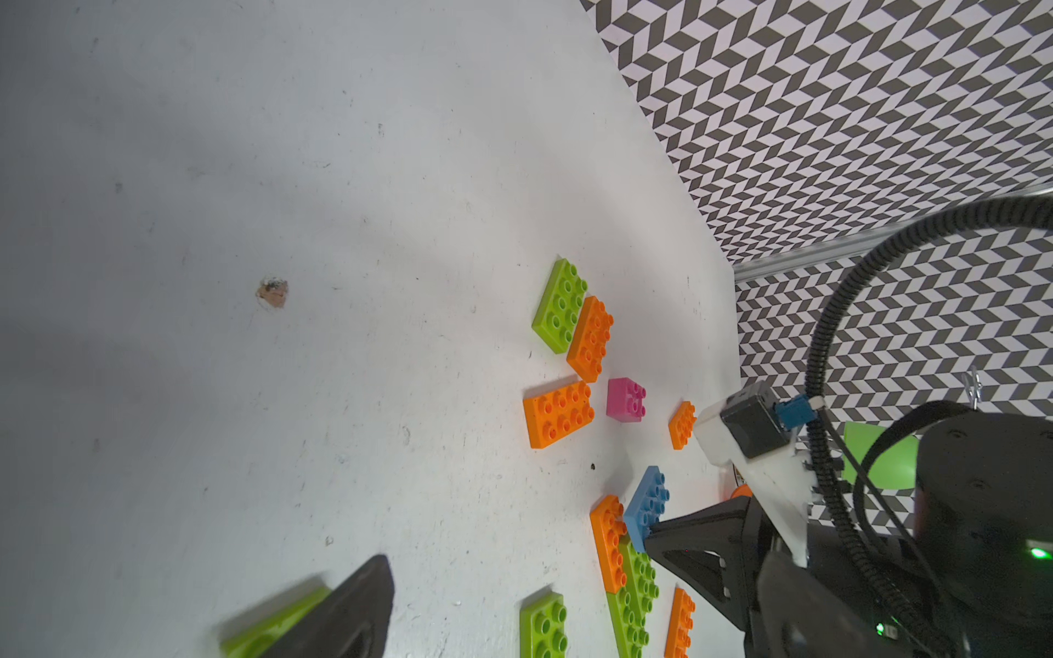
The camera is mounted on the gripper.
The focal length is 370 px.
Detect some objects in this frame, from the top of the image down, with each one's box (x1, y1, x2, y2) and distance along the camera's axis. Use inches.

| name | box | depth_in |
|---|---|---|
| green toy brick | [532, 259, 588, 354] | 10.5 |
| orange toy brick | [567, 296, 614, 383] | 11.6 |
| pink toy brick | [606, 378, 646, 423] | 12.8 |
| orange toy brick | [523, 382, 595, 449] | 10.0 |
| orange toy brick | [669, 401, 696, 450] | 17.8 |
| orange toy brick | [590, 495, 627, 594] | 11.7 |
| green toy brick | [619, 535, 659, 626] | 12.0 |
| orange toy brick | [664, 587, 696, 658] | 15.2 |
| green toy brick | [606, 587, 649, 658] | 11.8 |
| green toy brick | [520, 593, 568, 658] | 8.8 |

